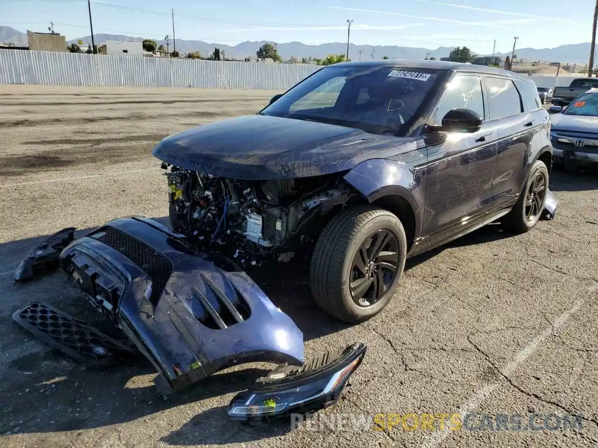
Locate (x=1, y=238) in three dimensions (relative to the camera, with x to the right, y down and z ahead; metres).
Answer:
(-3.01, 0.14, 4.84)

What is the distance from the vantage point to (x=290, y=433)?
8.02 feet

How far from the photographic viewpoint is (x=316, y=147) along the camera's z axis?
329cm

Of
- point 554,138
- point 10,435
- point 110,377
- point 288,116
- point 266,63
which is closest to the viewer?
point 10,435

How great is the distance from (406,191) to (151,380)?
215cm

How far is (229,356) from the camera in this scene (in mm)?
2521

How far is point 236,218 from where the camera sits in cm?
342

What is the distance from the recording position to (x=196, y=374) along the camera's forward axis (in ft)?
7.97

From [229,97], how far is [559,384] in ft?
90.0

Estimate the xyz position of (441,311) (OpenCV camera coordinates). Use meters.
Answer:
(1.13, 0.69, 3.80)

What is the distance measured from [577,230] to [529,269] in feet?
5.95

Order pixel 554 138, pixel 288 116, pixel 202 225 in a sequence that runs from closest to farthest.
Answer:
1. pixel 202 225
2. pixel 288 116
3. pixel 554 138

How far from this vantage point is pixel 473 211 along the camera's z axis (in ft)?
14.6

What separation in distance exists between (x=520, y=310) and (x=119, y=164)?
697 cm

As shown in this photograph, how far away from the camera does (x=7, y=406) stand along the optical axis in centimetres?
254

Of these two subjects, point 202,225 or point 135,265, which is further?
point 202,225

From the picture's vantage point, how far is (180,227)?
4000 millimetres

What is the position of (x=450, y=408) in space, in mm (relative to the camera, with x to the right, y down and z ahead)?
(851, 1038, 2689)

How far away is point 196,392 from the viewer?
272 cm

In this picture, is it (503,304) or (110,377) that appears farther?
(503,304)

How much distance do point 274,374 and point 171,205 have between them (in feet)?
6.49

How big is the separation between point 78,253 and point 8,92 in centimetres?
2591

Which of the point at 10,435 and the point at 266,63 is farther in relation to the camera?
the point at 266,63
